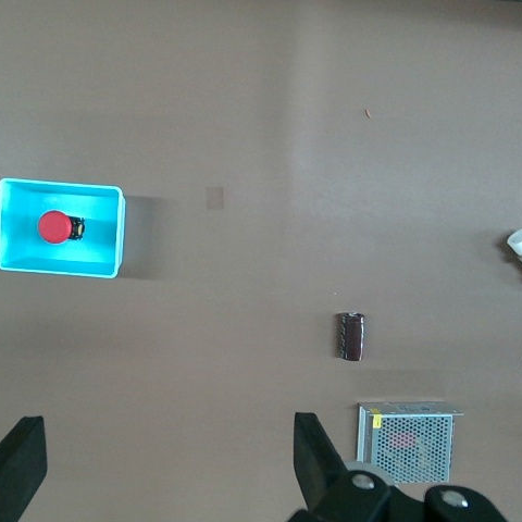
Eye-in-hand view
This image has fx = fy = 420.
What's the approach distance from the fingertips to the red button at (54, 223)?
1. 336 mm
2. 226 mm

1.

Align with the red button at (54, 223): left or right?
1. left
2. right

1.

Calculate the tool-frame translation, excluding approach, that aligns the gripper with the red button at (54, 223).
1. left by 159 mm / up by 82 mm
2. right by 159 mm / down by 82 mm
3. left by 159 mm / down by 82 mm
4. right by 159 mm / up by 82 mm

1.

